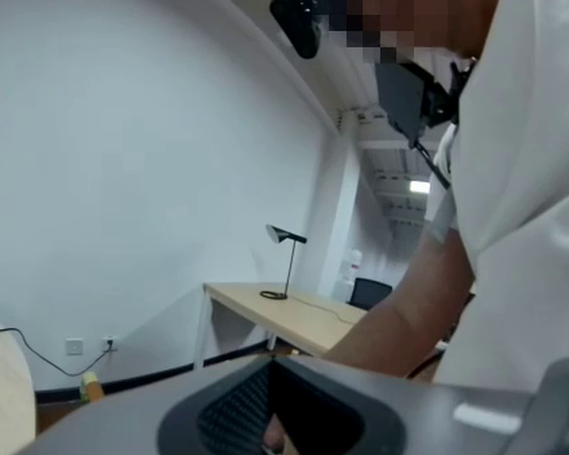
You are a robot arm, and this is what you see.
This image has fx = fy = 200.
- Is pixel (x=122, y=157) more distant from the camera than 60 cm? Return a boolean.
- True
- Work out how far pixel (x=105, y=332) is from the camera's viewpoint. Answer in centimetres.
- About 70.7 cm
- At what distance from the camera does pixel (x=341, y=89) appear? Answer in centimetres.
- About 200.9 cm
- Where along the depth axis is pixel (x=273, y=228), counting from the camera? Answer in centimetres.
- About 123.3 cm
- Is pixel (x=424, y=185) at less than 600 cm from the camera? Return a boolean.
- True
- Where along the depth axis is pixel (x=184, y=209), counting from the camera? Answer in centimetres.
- About 104.8 cm
